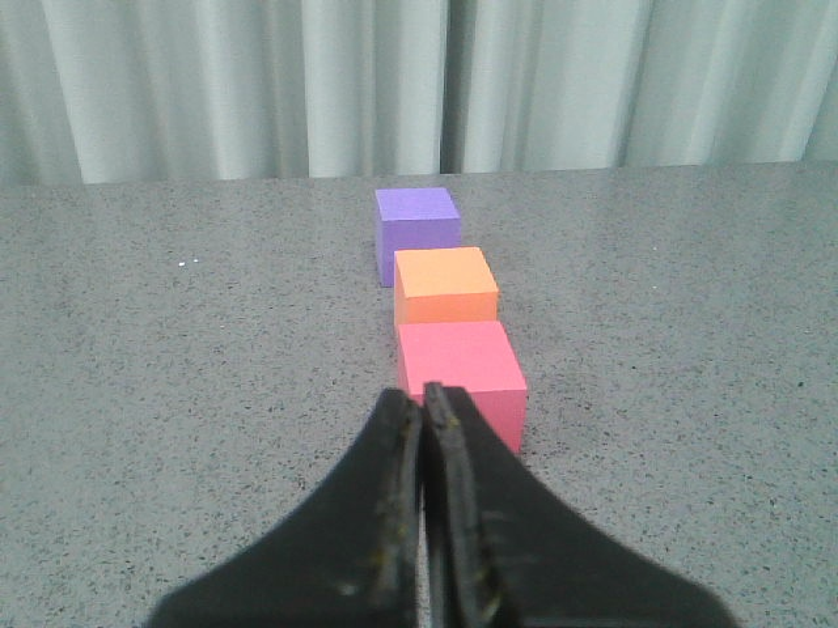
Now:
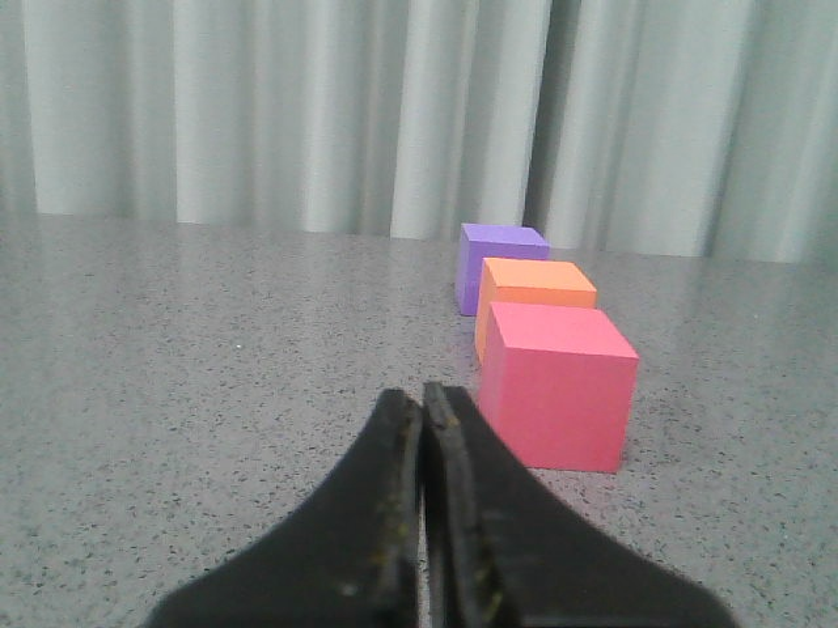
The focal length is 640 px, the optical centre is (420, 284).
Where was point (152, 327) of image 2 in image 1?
[78, 349]
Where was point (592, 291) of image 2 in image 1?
[494, 291]
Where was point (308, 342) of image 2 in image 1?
[235, 347]
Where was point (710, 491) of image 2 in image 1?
[592, 480]
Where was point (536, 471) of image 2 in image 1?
hidden
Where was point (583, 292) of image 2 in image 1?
[486, 295]
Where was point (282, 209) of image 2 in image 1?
[192, 157]
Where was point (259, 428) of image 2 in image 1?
[197, 469]
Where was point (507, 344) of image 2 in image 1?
[411, 391]
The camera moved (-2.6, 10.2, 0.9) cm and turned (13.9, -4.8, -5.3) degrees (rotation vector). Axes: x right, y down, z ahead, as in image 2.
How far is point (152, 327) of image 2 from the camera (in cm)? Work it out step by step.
Same point in image 1: (78, 349)
Lens distortion: small
With the camera's turn undone = (78, 349) rotated by (-13.9, 4.8, 5.3) degrees = (118, 476)
Parallax in y = 476 − 327 = 149 px
Pixels from centre = 476 − 284 = 192 px
Depth = (focal length × move down − pixels from centre × move ahead) ÷ parallax = (640 × 10.2 − 192 × 0.9) ÷ 149 = (6528 − 172.8) ÷ 149 = 6355.2 ÷ 149 = 42.7 cm
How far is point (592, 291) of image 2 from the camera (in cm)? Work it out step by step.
Same point in image 1: (494, 291)
Lens distortion: small
With the camera's turn undone = (494, 291) rotated by (-13.9, 4.8, 5.3) degrees = (544, 461)
Parallax in y = 461 − 291 = 170 px
Pixels from centre = 461 − 284 = 177 px
Depth = (focal length × move down − pixels from centre × move ahead) ÷ parallax = (640 × 10.2 − 177 × 0.9) ÷ 170 = (6528 − 159.3) ÷ 170 = 6368.7 ÷ 170 = 37.5 cm
